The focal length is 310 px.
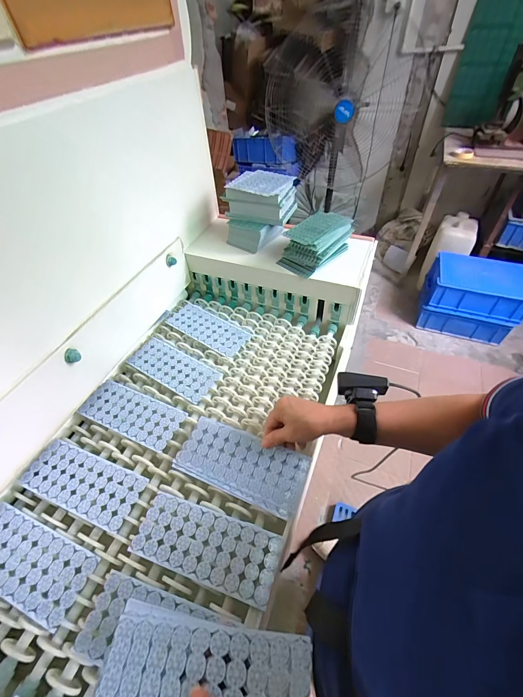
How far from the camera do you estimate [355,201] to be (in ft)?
7.669

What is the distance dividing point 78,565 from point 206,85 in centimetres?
275.6

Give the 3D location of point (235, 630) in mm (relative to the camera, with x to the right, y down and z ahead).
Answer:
(-26, 279, 312)

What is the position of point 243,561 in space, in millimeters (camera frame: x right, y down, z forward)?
(-24, 275, 406)

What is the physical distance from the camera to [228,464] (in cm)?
48.4

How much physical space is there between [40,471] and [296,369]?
0.466m

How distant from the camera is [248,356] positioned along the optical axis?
657 mm

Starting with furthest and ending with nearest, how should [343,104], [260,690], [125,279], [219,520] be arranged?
[343,104], [125,279], [219,520], [260,690]

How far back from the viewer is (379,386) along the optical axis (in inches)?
17.87

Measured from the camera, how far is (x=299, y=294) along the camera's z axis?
699 mm

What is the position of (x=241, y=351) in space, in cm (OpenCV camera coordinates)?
(-4.2, 0.6, 66.2)

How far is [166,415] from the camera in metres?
0.556

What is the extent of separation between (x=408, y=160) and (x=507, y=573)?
8.330ft

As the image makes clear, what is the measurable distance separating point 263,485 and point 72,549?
0.269 metres

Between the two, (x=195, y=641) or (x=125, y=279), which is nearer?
(x=195, y=641)

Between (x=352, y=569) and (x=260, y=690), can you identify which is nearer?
(x=260, y=690)

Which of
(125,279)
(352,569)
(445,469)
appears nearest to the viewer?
(445,469)

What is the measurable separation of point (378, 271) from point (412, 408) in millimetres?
2245

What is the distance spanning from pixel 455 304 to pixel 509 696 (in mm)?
1949

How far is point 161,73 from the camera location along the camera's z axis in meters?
0.525

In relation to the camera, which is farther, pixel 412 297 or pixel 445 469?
pixel 412 297

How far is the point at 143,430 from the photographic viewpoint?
1.769ft

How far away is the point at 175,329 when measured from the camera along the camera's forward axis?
70.7 centimetres
